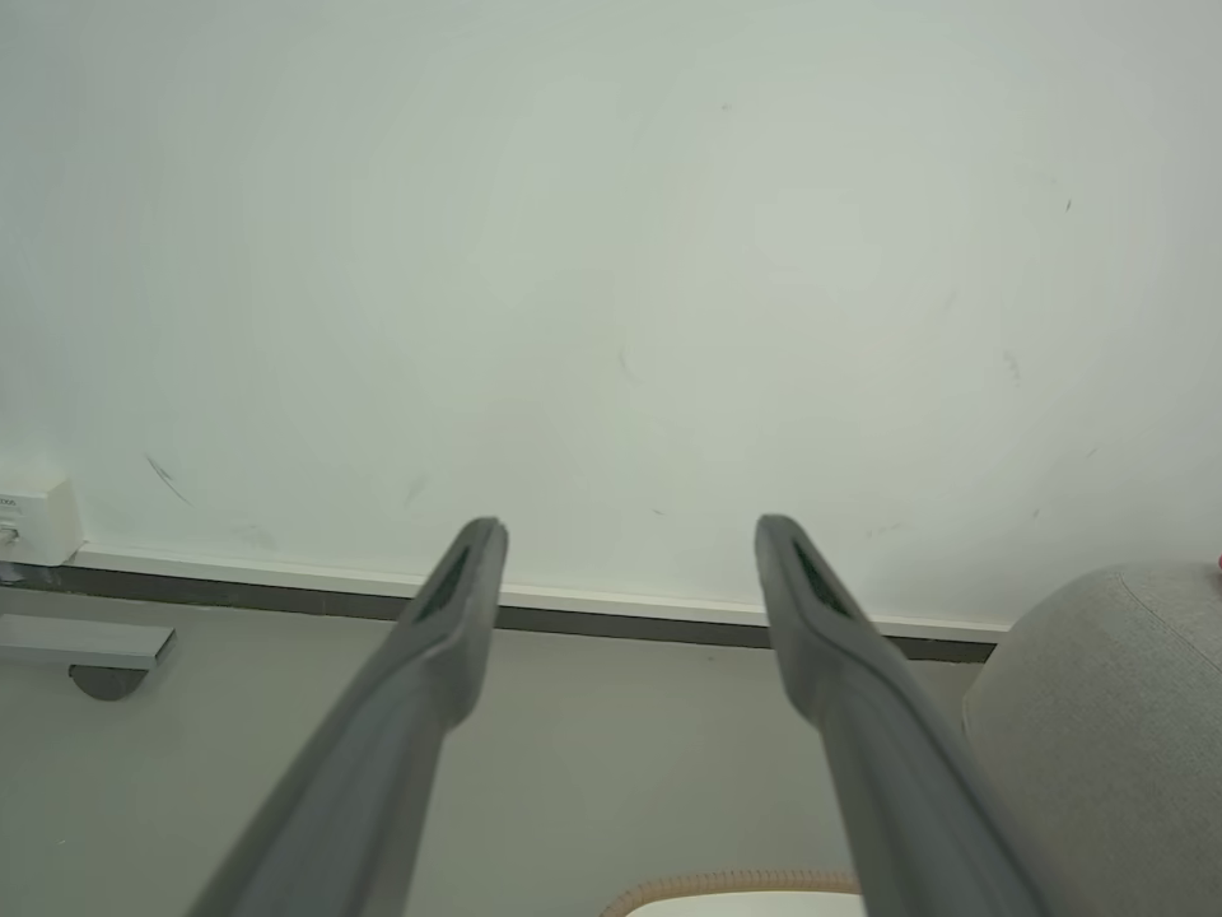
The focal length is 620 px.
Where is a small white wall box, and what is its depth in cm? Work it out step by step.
Location: (18, 501)
Endpoints: (11, 469), (34, 563)
Span in pixels = √((34 − 11)² + (563 − 469)²) = 97 px
Physical span ≈ 10.1 cm
Depth = focal length × physical span ÷ span in pixels = 620 × 10.1 ÷ 97 = 64.6 cm
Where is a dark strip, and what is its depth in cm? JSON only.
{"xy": [80, 581], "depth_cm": 68.5}
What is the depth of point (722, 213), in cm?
56.9
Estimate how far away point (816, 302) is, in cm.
61.7
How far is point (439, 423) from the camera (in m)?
0.648
